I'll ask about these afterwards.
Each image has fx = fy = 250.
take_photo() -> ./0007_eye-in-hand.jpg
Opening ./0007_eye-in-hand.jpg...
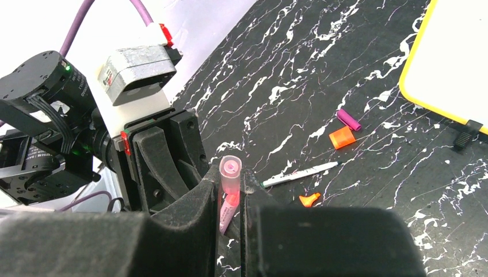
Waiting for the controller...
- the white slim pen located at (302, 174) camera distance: 38.6 cm
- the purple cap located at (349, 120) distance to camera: 37.3 cm
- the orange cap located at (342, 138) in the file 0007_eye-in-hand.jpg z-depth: 36.6 cm
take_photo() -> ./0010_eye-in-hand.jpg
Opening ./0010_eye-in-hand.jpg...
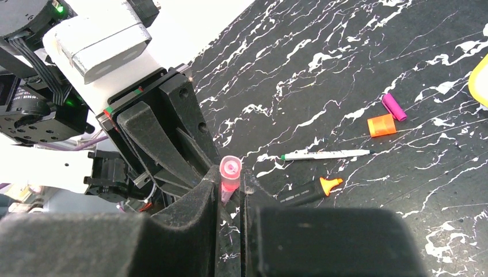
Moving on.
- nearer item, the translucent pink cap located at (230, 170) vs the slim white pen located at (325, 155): the translucent pink cap
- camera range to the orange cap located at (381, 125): 33.1 cm
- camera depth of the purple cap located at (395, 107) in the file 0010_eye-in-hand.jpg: 33.1 cm
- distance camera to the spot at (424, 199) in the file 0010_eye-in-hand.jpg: 29.2 cm
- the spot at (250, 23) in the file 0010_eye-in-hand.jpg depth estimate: 55.8 cm
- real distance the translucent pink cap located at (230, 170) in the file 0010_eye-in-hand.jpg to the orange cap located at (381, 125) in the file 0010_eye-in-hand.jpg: 27.7 cm
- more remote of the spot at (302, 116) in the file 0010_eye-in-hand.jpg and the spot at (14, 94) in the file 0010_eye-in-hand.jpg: the spot at (302, 116) in the file 0010_eye-in-hand.jpg
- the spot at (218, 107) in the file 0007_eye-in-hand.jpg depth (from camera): 55.8 cm
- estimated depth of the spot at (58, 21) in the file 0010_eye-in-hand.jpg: 17.8 cm
